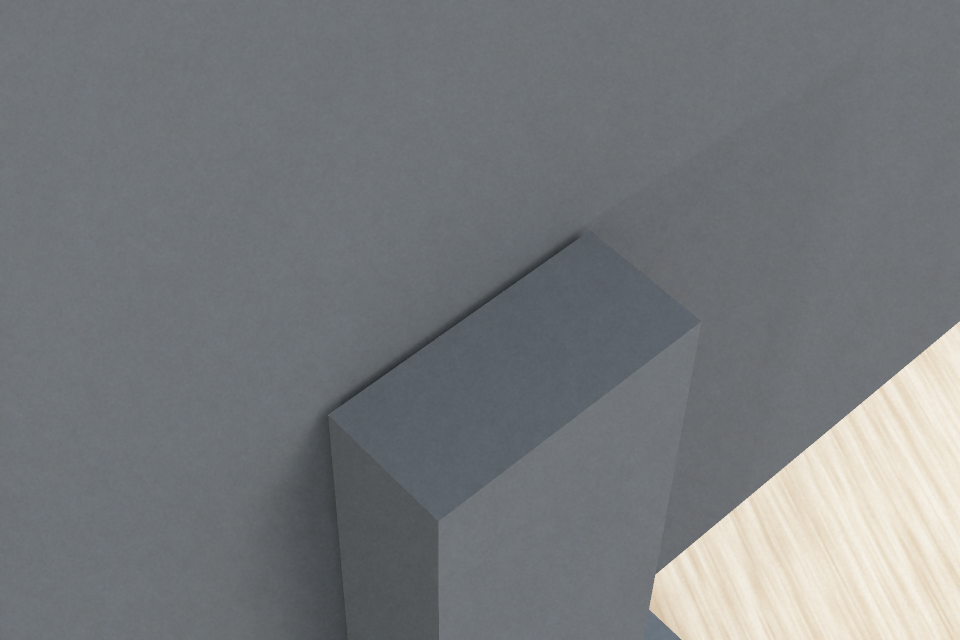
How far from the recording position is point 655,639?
0.552m

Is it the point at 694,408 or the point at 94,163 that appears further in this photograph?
the point at 694,408

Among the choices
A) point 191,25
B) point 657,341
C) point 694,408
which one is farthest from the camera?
point 694,408

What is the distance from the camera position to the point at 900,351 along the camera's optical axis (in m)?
0.464

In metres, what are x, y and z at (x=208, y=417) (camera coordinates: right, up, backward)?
(-0.038, -0.014, -0.253)

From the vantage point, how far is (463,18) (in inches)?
9.32

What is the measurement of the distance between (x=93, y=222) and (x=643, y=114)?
107 millimetres

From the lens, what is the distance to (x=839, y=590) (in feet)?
1.887

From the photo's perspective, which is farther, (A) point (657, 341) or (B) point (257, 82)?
(A) point (657, 341)

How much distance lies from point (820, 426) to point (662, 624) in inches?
4.88

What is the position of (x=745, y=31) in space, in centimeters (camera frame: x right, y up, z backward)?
(4.3, 4.7, -29.5)

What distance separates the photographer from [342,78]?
226 millimetres

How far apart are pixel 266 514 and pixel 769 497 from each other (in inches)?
13.39

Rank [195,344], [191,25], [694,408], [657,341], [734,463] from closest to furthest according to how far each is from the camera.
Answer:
1. [191,25]
2. [195,344]
3. [657,341]
4. [694,408]
5. [734,463]

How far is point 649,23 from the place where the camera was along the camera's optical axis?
27.1cm

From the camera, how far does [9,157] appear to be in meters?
0.194

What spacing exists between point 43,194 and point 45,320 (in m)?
0.020

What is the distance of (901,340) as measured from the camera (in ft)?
1.506

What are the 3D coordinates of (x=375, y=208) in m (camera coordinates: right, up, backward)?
(-0.014, 0.015, -0.250)

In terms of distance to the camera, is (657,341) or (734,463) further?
(734,463)

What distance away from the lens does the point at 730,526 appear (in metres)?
0.589

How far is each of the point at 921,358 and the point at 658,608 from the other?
0.455 ft

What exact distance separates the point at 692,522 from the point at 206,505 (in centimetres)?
18.9
